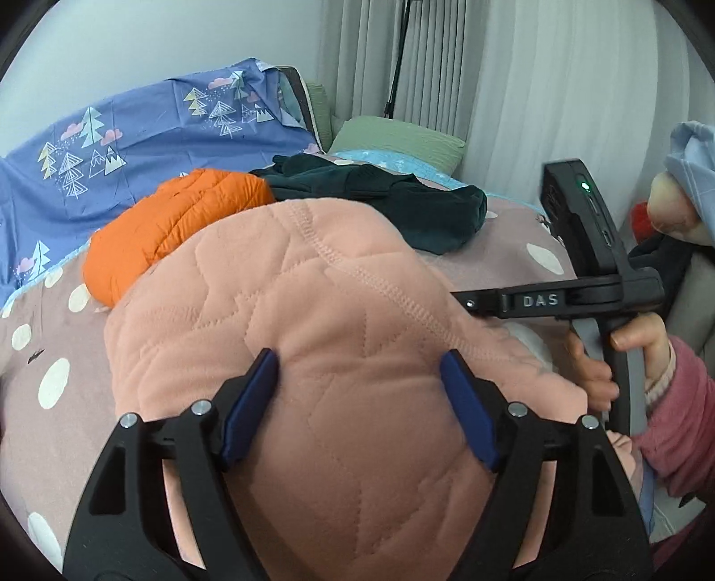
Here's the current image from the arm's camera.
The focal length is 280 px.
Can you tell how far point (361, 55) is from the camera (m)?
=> 0.975 m
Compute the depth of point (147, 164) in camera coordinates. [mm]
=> 628 mm
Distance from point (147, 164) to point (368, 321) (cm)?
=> 95.4 cm
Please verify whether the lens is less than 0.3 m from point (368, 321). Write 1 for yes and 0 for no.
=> 1
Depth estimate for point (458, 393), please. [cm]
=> 9.3 cm
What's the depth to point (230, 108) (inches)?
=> 30.7 in
